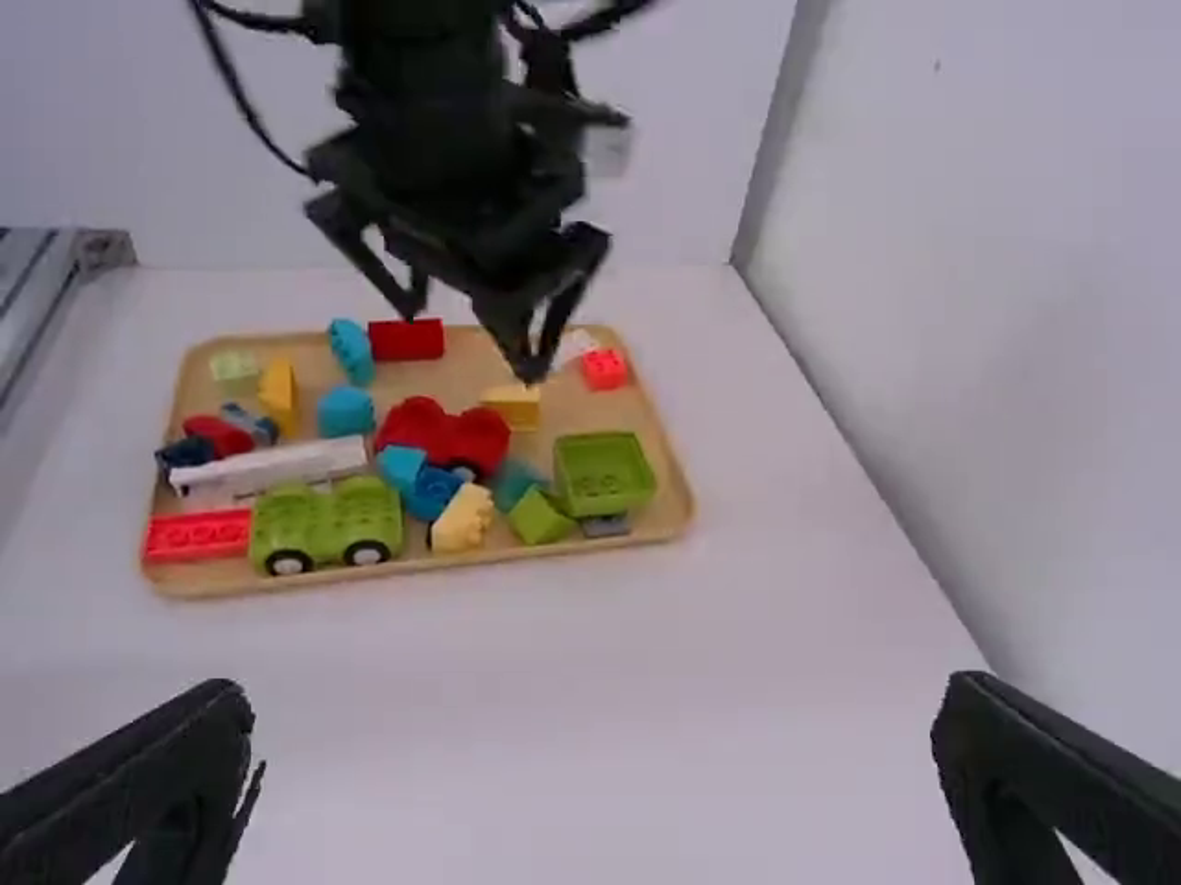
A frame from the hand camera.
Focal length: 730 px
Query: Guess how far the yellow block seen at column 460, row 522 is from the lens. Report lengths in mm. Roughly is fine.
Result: 486
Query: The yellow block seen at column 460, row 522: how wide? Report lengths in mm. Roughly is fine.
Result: 34
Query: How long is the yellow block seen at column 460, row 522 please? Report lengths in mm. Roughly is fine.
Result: 54
